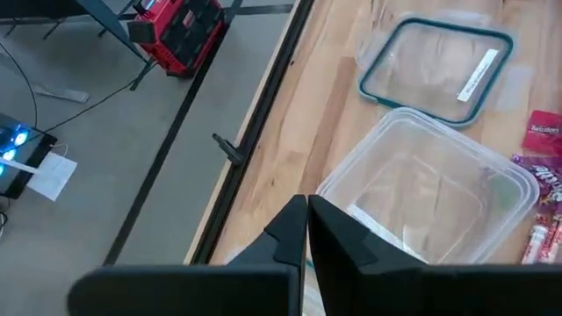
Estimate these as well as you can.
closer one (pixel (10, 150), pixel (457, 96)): Pixel (457, 96)
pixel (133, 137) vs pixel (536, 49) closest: Pixel (536, 49)
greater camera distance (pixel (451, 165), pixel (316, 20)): Pixel (316, 20)
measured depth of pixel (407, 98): 17.4 in
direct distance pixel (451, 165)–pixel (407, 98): 4.9 in
